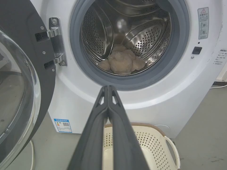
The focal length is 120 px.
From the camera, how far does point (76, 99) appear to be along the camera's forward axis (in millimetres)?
443

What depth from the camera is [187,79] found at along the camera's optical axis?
1.284 ft

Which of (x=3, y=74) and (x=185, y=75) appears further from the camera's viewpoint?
(x=185, y=75)

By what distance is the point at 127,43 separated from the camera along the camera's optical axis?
2.324 feet

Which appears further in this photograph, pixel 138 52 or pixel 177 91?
pixel 138 52

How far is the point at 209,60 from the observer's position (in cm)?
33.5

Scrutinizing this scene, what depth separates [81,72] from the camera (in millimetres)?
398

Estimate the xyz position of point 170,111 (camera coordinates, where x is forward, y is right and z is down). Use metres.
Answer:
(0.468, 0.229, 0.105)

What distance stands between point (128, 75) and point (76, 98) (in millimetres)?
230

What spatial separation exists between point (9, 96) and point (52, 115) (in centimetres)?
28.1

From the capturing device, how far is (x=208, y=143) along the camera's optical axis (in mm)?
613

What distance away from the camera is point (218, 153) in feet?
1.882

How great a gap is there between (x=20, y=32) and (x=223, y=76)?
4.644ft

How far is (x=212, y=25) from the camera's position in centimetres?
29.4

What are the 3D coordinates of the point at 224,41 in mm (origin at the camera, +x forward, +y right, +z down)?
(302, 304, -119)

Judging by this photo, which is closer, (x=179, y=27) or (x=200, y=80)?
(x=179, y=27)

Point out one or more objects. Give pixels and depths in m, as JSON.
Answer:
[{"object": "steel drum", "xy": [146, 37], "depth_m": 0.681}]

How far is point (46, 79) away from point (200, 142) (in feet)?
2.593
